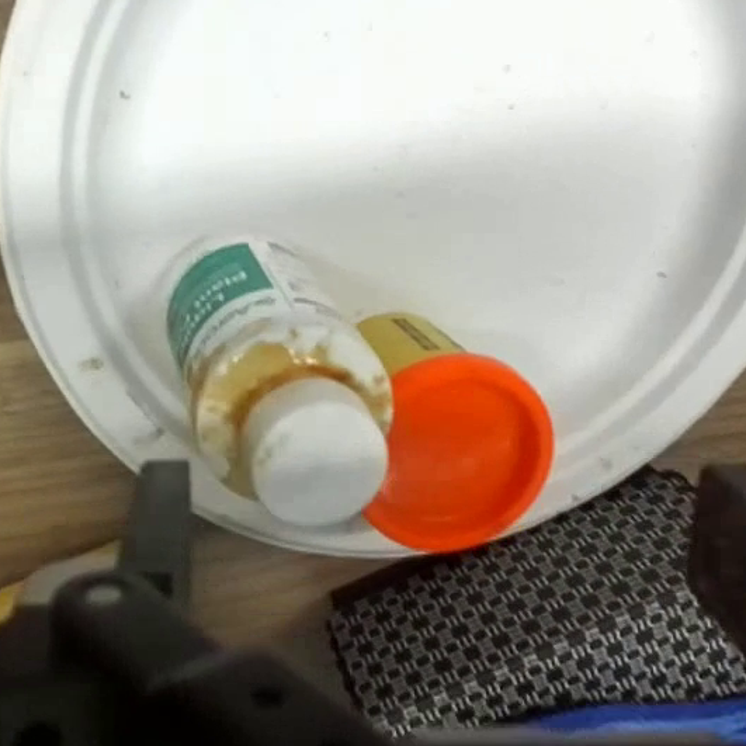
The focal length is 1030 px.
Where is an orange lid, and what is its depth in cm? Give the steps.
Pixel: (460, 447)
Opposite edges: (444, 552), (485, 357)
Apparent size = sqrt((485 - 444)^2 + (552 - 357)^2) = 199 px
Physical size ≈ 5.0 cm
Depth = focal length * physical size / apparent size = 1030 * 5.0 / 199 = 25.9 cm
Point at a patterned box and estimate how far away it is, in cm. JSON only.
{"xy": [544, 610], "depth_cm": 28.0}
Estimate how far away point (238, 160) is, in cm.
26.4
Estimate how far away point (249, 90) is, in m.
0.26
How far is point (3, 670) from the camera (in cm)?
11.2
